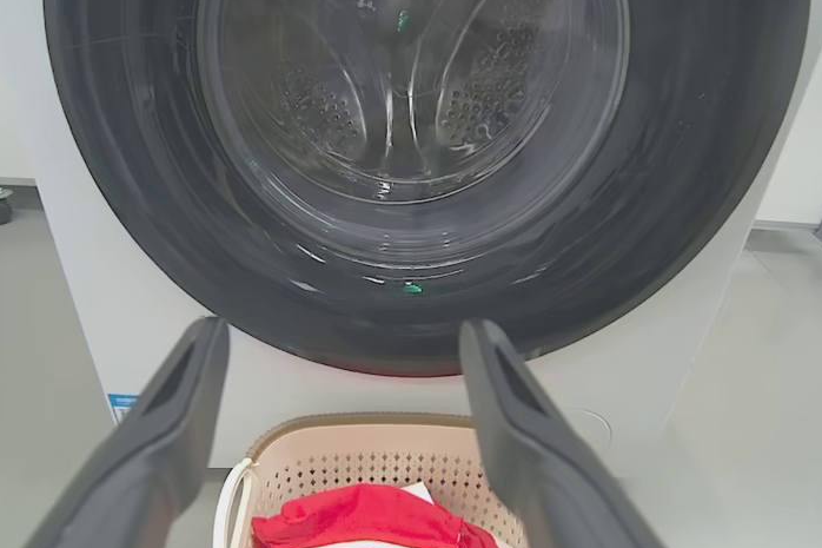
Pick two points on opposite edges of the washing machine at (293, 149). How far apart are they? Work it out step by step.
Actual size ≈ 52.7 cm
Endpoints: (30, 149), (775, 149)
Size in pixels = 775 - 30 = 745 px
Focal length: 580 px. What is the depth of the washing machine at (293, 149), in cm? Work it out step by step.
Distance from the camera = focal length * actual size / size in pixels = 580 * 52.7 / 745 = 41.0 cm
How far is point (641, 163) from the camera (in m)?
0.40
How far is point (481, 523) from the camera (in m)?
0.60
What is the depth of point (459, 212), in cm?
48.5
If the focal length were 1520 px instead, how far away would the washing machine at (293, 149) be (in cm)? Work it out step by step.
Distance from the camera = focal length * actual size / size in pixels = 1520 * 52.7 / 745 = 107.5 cm
